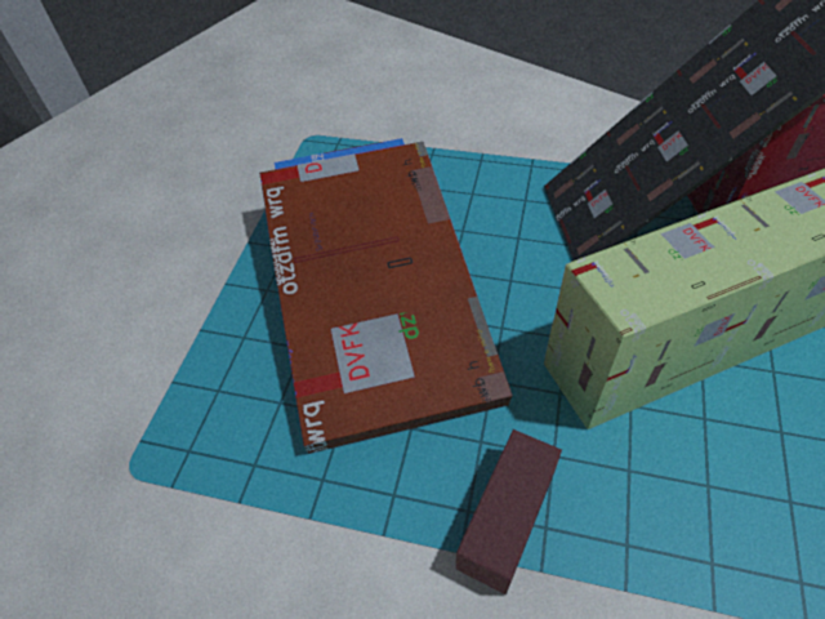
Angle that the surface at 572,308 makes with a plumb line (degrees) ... 0
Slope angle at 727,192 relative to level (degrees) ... 90
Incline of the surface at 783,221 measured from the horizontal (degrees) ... 0
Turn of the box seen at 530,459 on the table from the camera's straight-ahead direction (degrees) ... 31
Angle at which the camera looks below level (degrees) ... 52
